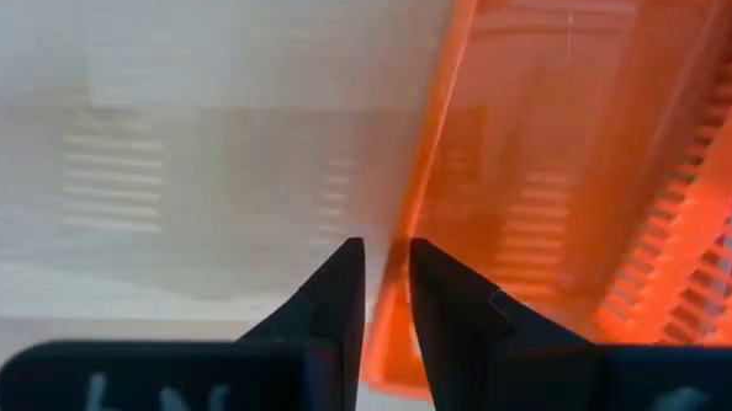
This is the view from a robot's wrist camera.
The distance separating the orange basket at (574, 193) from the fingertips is 89mm.
